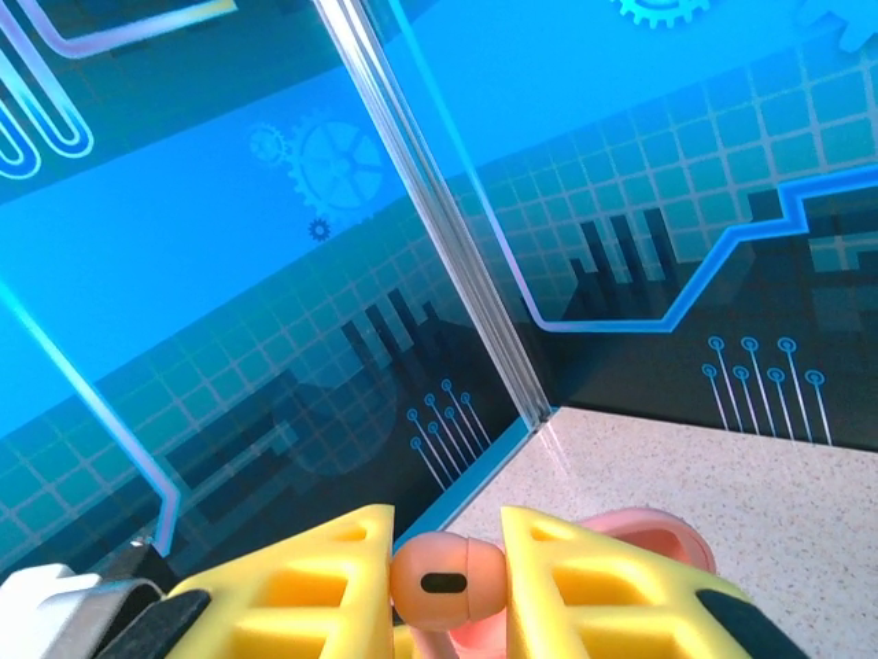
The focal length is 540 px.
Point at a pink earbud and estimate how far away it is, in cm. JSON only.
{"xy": [442, 584], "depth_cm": 7.8}
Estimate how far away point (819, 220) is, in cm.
46.8
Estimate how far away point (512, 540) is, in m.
0.076
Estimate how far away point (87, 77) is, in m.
0.563
